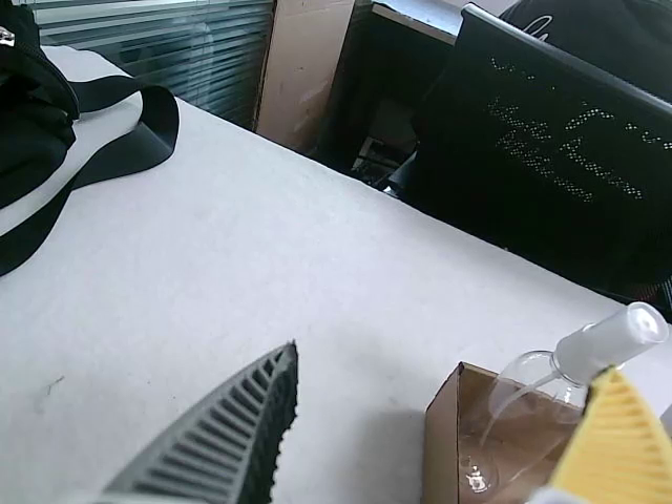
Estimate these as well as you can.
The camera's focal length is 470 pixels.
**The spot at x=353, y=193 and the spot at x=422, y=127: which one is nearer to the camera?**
the spot at x=353, y=193

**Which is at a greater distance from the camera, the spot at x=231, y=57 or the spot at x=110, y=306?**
the spot at x=231, y=57

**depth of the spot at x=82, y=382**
27.2 centimeters

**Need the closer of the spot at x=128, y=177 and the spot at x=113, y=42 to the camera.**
the spot at x=128, y=177

